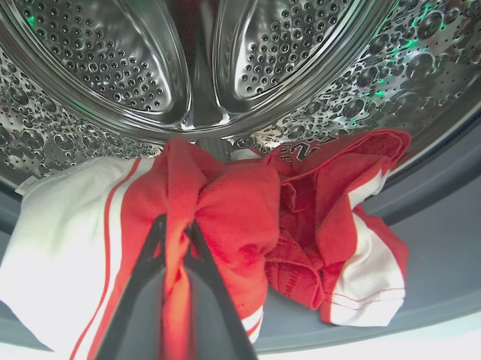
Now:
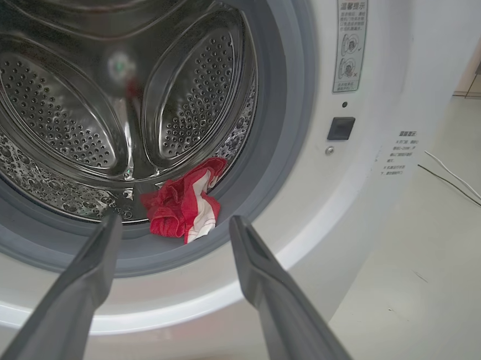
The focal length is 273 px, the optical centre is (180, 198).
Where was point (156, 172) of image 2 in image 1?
[226, 119]
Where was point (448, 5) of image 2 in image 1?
out of view
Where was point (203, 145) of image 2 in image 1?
[303, 76]
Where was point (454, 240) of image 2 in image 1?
out of view
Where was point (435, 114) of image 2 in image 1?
out of view
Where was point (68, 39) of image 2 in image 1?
out of view
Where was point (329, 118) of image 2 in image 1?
out of view
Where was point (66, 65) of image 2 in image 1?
out of view
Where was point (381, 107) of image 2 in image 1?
out of view
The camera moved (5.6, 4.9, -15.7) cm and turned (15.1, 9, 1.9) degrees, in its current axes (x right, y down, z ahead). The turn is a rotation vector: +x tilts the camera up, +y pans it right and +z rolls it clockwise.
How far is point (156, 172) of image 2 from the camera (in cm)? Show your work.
Match in image 1: (226, 119)
Lens distortion: small
Corrected for the turn = (226, 119) rotated by (-15.1, -9, -1.9) degrees = (180, 193)
Shift in x = 180 − 156 = 24 px
Pixels from centre = 180 − 180 = 0 px
Depth = (focal length × move right − pixels from centre × move ahead) / shift = (273 × 5.6 − 0 × (-15.7)) / 24 = (1528.8 − 0) / 24 = 1528.8 / 24 = 63.7 cm
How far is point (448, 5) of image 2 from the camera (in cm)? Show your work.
Match in image 1: out of view, so can't triangulate
Depth ≈ 17.9 cm
